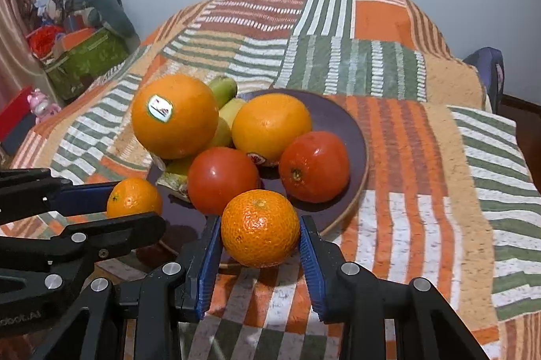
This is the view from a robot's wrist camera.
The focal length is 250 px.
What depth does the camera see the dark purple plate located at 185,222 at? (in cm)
17.5 centimeters.
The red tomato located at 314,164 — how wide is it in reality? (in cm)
4.4 centimeters.
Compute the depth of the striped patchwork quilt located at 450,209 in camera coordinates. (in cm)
13.8 centimeters.
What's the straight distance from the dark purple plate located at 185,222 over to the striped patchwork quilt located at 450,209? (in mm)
202 millimeters.
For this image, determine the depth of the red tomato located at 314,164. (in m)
0.138 meters.
